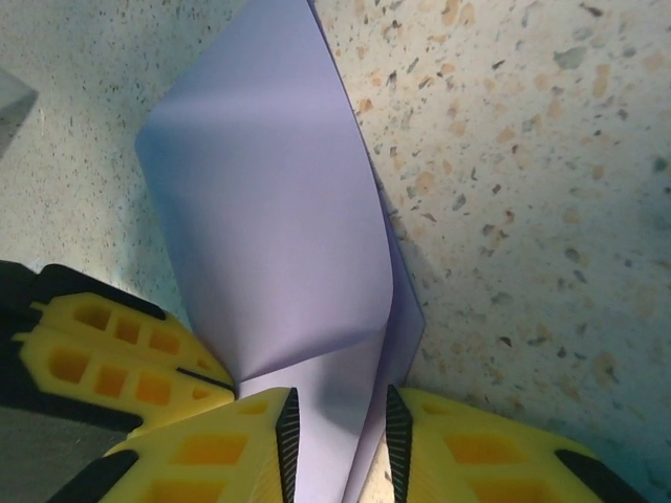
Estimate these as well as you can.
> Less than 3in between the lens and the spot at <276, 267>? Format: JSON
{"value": false}
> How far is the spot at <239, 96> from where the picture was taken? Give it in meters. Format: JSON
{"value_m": 0.127}
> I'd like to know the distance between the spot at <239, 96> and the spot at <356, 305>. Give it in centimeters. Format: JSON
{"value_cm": 7.5}
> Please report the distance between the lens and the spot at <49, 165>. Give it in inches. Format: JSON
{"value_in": 10.4}
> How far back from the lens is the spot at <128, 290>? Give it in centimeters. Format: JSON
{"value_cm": 19.6}
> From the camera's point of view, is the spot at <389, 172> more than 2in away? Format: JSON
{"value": true}
